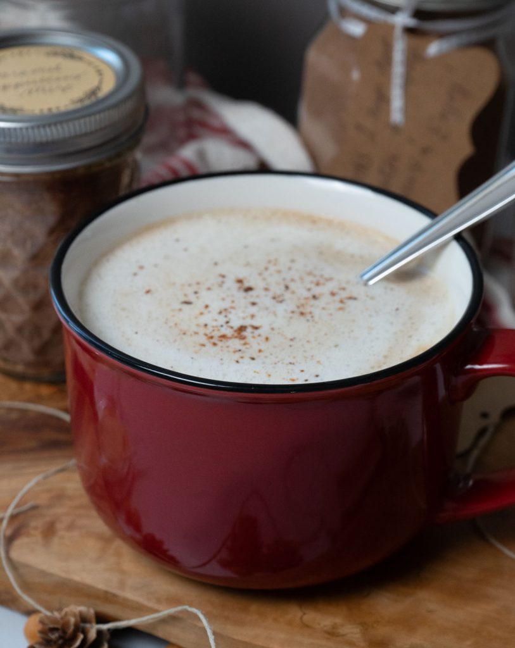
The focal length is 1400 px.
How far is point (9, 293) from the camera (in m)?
0.448
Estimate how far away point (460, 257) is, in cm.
38.6
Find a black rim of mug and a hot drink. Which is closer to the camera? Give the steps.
Black rim of mug: at (258, 387), depth ≈ 32.8 cm
Hot drink: at (261, 299), depth ≈ 38.8 cm
Compare the depths: 32.8 < 38.8
Closer: black rim of mug
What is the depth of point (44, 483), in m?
0.421
